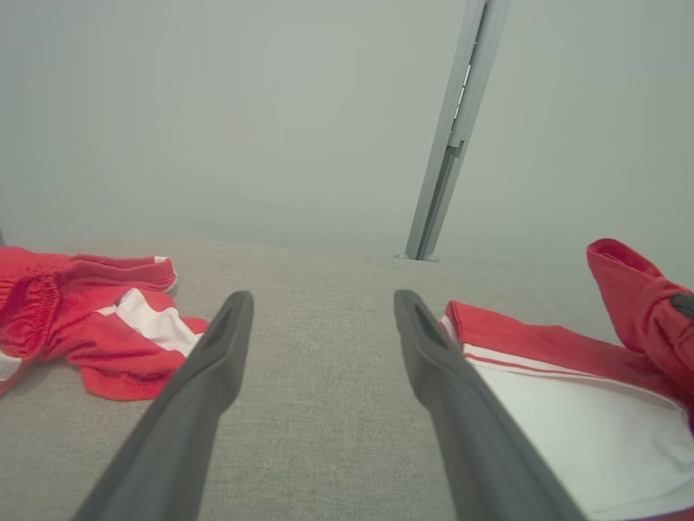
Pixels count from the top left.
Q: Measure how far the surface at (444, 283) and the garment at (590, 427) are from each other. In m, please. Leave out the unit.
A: 0.221
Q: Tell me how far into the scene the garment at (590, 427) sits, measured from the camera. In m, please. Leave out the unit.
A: 0.235
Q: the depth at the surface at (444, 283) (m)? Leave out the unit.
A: 0.435
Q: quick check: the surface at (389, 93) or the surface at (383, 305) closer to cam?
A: surface at (383, 305)
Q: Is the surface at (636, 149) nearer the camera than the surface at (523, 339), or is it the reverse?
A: surface at (523, 339)
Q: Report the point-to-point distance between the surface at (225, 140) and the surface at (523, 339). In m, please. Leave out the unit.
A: 0.623
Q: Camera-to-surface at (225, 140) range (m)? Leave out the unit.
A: 0.688
